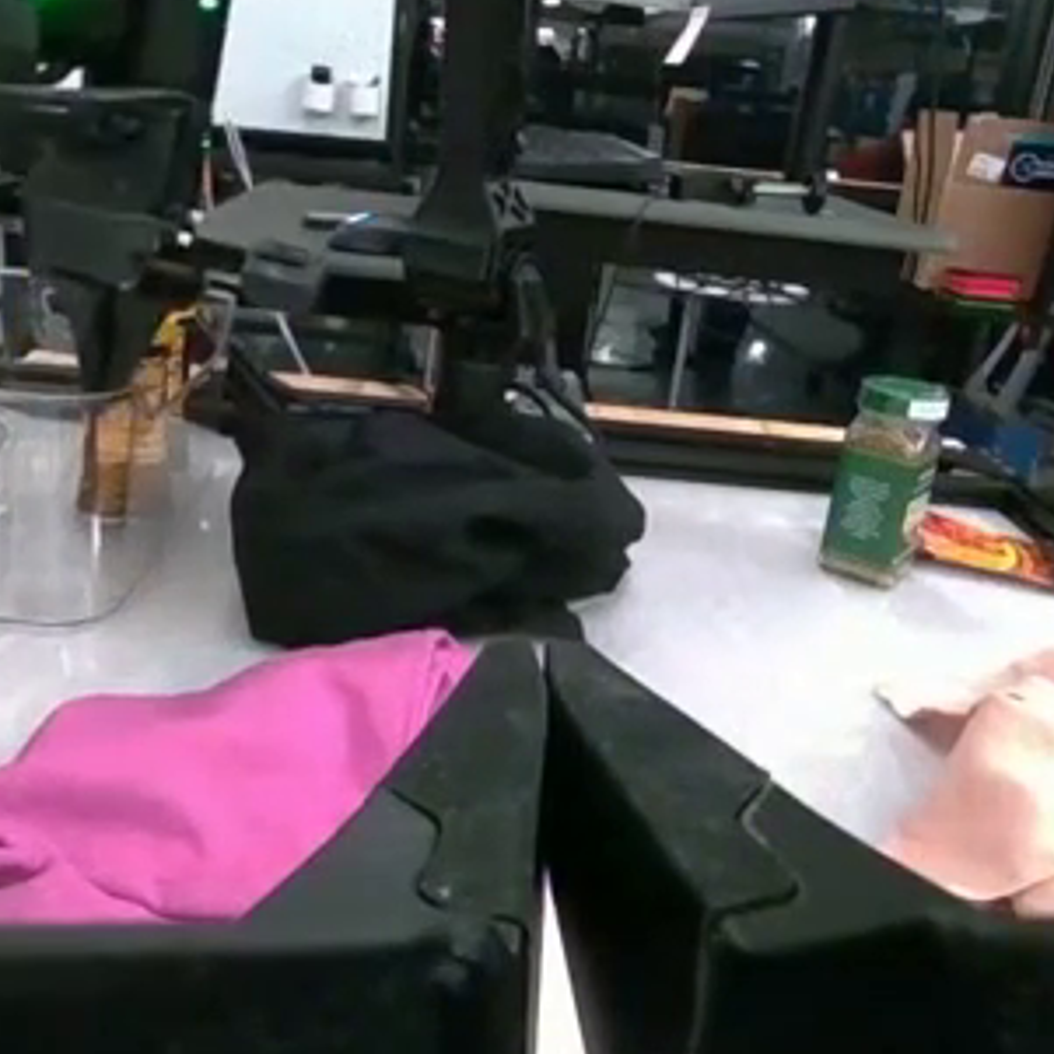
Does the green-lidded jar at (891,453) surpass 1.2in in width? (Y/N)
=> Y
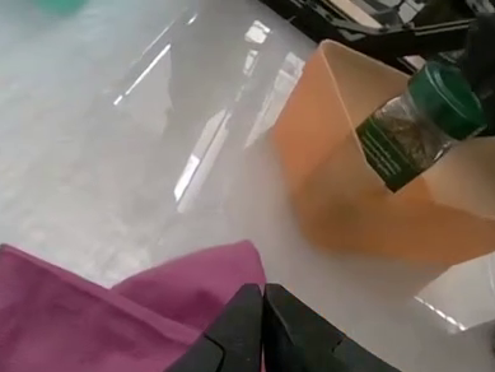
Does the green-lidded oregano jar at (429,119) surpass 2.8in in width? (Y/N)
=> N
